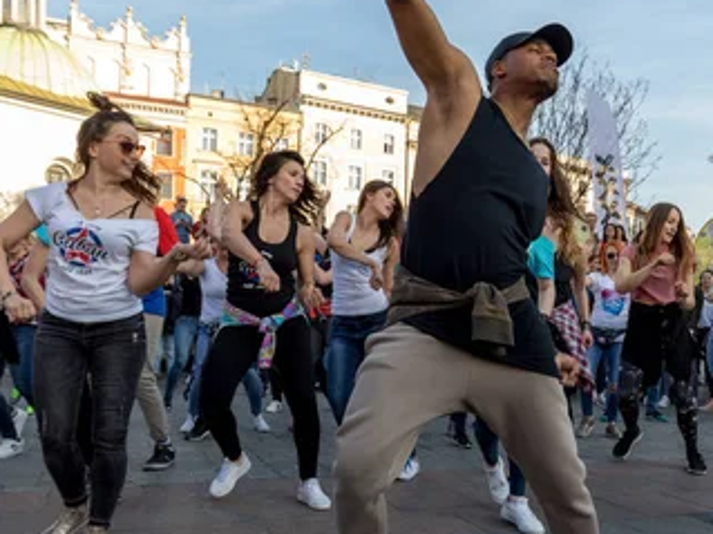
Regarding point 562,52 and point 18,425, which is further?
point 18,425

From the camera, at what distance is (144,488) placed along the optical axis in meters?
5.15

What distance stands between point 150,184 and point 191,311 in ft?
17.1

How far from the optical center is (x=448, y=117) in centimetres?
278

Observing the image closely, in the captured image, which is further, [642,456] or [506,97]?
[642,456]

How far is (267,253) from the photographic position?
16.3 feet

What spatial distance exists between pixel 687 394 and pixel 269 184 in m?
3.69

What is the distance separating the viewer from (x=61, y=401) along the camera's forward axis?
11.8 feet

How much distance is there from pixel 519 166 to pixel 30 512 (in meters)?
3.36

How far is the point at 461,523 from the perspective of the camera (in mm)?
4314

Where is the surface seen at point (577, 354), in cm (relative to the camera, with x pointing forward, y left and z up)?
(483, -136, -54)

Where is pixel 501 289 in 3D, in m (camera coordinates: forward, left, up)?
(2.77, -0.51, -0.08)

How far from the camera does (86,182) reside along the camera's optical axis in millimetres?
4008

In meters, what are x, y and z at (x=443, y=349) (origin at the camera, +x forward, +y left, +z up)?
(2.74, -0.30, -0.28)

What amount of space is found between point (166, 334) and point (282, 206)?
8828mm

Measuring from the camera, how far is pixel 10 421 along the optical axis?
624cm

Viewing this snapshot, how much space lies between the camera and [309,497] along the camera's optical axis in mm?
4624

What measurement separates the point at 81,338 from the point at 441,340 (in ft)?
5.91

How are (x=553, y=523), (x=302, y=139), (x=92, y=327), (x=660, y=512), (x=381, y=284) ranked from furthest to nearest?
1. (x=302, y=139)
2. (x=381, y=284)
3. (x=660, y=512)
4. (x=92, y=327)
5. (x=553, y=523)

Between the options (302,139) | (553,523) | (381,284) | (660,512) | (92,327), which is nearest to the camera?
(553,523)

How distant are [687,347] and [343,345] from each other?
291cm

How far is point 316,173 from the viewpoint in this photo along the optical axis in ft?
203

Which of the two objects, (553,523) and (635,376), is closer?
(553,523)
